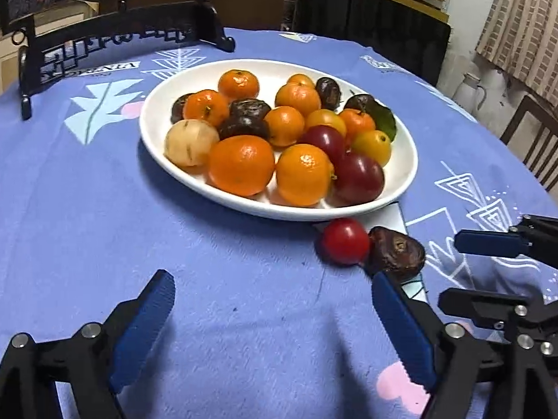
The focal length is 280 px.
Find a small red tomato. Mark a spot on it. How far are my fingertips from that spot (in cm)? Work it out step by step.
Where the fingertips would meet: at (272, 272), depth ≈ 13.1 cm
Small red tomato: at (345, 242), depth ≈ 16.4 cm
Ahead = object depth - fingertip depth = 16.4 - 13.1 = 3.3 cm
Right of the fingertips ≈ 4.4 cm
Down from the fingertips ≈ -0.9 cm
Straight-line distance = √(ahead² + right² + down²) = √(3.3² + 4.4² + (-0.9)²) = 5.6 cm
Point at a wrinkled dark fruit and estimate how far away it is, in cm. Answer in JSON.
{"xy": [398, 254], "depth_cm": 16.4}
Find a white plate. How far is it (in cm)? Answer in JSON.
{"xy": [272, 74], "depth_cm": 33.0}
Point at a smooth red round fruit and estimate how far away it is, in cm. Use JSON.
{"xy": [361, 176], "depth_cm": 18.0}
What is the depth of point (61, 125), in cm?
24.0
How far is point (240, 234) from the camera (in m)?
0.182
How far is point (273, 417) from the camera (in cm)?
10.4
